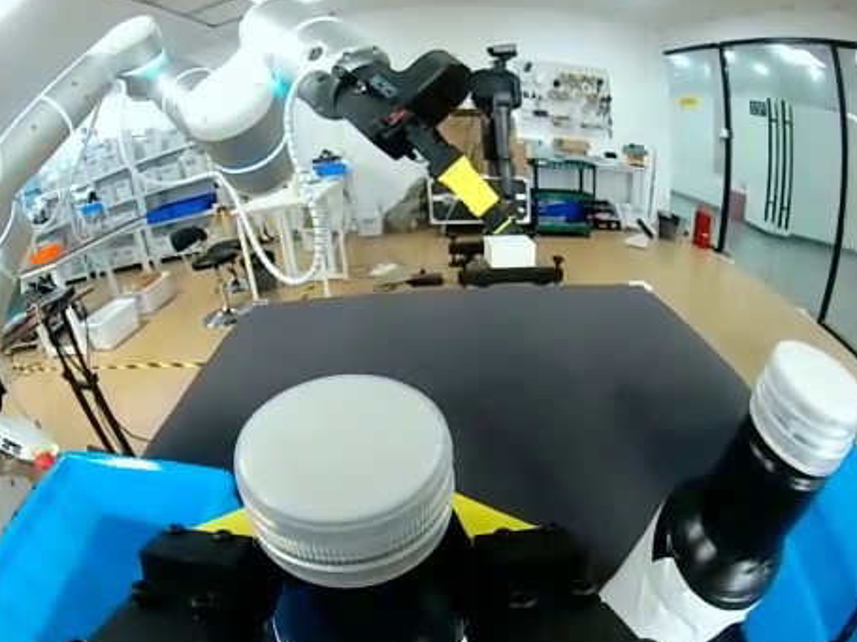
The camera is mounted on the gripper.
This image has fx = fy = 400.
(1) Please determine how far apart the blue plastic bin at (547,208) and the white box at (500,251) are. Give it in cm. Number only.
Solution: 164
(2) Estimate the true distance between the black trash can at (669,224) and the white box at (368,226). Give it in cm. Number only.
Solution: 318
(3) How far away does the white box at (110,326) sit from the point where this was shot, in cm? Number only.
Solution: 224
